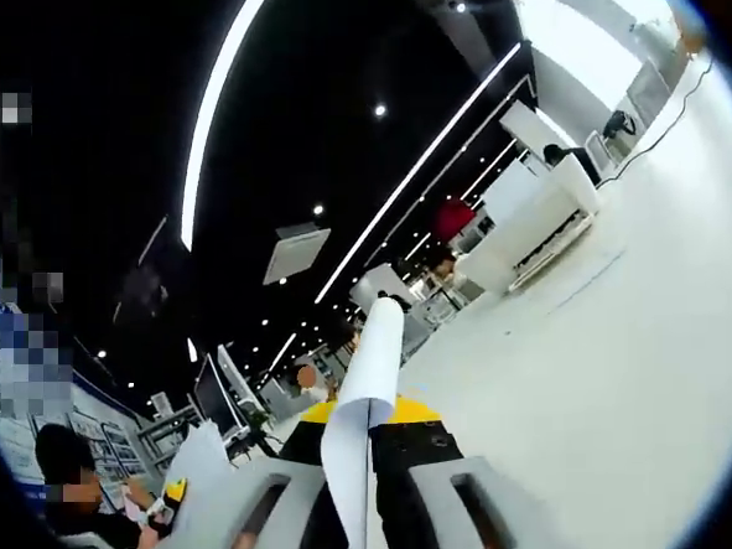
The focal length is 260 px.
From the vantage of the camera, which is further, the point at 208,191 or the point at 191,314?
the point at 208,191

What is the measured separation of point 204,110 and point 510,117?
5.309 metres

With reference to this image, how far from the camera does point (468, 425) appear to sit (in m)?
0.216

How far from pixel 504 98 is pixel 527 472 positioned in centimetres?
579.2

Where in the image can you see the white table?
(617,386)

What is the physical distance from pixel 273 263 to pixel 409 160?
2.590 meters

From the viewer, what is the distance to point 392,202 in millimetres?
4455

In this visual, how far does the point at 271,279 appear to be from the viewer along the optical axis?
140.50 inches

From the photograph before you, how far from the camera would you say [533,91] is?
12.330ft

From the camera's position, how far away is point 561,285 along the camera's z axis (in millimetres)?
328

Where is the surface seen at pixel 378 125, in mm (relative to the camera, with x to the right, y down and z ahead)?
(151, -1863, 2894)

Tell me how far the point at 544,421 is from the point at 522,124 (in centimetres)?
572.3

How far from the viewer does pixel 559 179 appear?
433mm

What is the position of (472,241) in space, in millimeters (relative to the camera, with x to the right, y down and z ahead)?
(1290, -409, 2971)

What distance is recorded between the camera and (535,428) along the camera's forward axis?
0.135 meters

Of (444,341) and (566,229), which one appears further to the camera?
(444,341)

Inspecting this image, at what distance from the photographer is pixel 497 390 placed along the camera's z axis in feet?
0.776

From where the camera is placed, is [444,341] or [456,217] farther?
[456,217]
